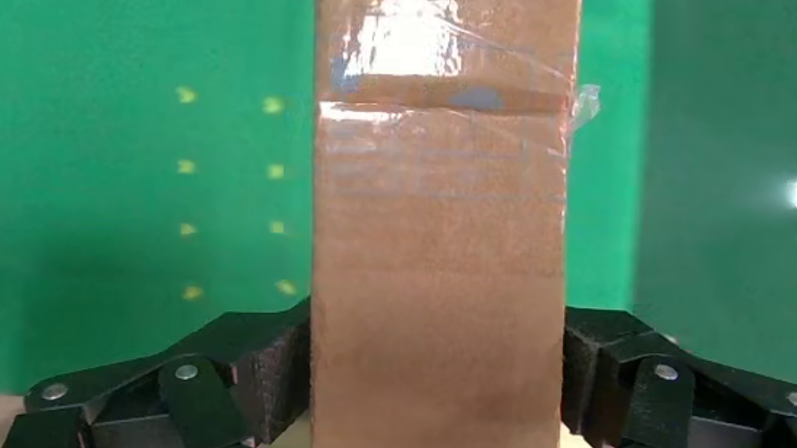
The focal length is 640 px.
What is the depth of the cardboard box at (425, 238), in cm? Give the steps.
Physical size ≈ 4.8 cm
Edges: (314, 235), (563, 243)
Size in the image = √((563 − 314)² + (243 − 235)²) = 249 px
Distance = focal length × physical size / size in the image = 640 × 4.8 / 249 = 12.3 cm
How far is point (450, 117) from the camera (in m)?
0.12
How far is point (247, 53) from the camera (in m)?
0.53
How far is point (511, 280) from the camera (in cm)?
12.4
